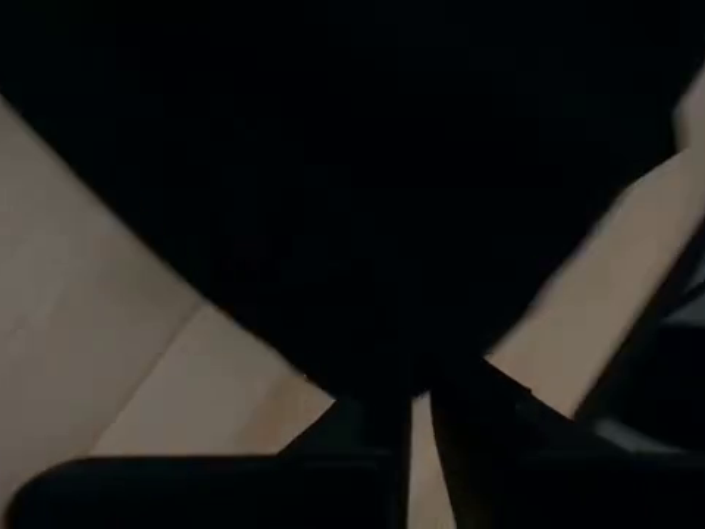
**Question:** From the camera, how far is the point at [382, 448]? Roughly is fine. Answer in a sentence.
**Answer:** The camera sees the point at [382, 448] at a depth of 0.06 m.

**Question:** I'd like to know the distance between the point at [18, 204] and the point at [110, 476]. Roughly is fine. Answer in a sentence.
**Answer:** The segment joining the point at [18, 204] and the point at [110, 476] has a length of 0.19 m.

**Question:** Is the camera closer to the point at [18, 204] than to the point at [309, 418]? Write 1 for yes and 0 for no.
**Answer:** 1

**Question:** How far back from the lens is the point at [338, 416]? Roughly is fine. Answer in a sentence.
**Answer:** From the viewpoint of this photo, the point at [338, 416] is 0.07 m away.

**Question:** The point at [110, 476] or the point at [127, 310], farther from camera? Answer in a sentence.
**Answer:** Between the point at [110, 476] and the point at [127, 310], the more distant from the lens is the point at [127, 310].

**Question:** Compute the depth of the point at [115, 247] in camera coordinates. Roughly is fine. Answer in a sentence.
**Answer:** The estimated depth of the point at [115, 247] from the camera is 0.19 m.

